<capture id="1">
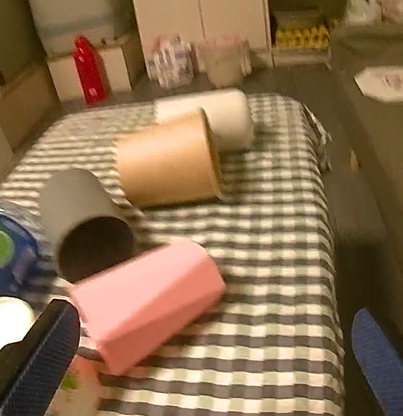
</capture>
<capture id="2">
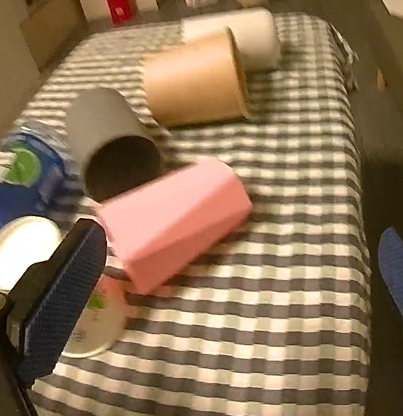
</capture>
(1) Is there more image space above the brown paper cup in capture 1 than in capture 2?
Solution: yes
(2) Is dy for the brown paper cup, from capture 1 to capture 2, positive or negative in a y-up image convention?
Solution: positive
